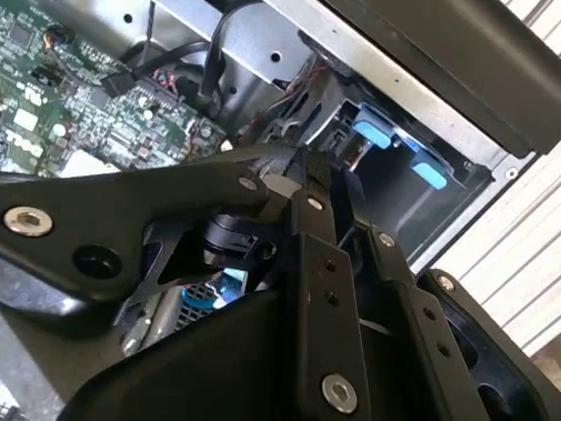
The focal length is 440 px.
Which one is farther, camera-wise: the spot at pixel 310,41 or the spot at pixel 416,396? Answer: It's the spot at pixel 310,41.
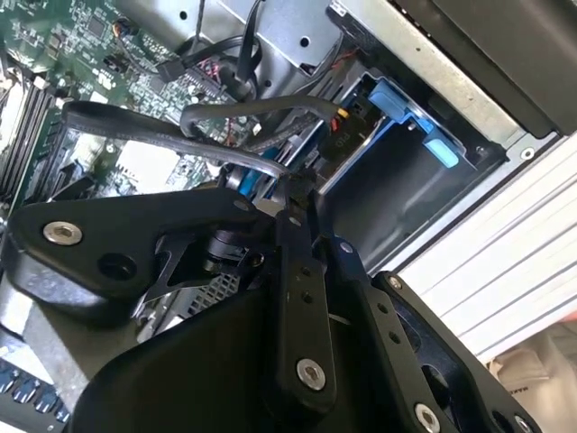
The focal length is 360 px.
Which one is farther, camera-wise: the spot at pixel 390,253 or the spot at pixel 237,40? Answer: It's the spot at pixel 237,40.
